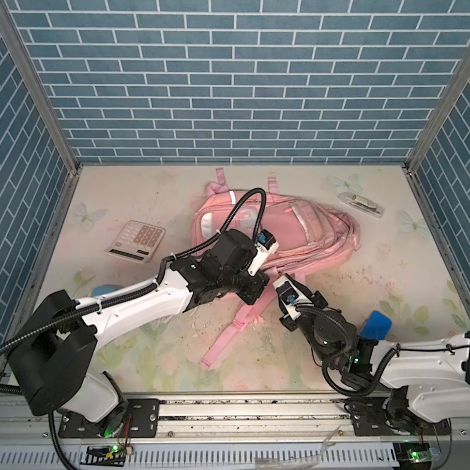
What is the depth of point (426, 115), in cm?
113.1
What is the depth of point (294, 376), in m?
0.81
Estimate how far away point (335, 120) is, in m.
1.14
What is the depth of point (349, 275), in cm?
97.5
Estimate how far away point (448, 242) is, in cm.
109.2
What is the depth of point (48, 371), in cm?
42.6
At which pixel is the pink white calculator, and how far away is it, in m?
(136, 241), 1.011 m
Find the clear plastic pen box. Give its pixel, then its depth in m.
(366, 205), 1.114 m
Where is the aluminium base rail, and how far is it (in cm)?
(182, 423), 75.8 cm
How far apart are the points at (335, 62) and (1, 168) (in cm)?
91.4
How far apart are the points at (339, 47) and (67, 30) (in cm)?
70.7
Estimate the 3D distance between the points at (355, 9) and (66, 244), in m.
1.00
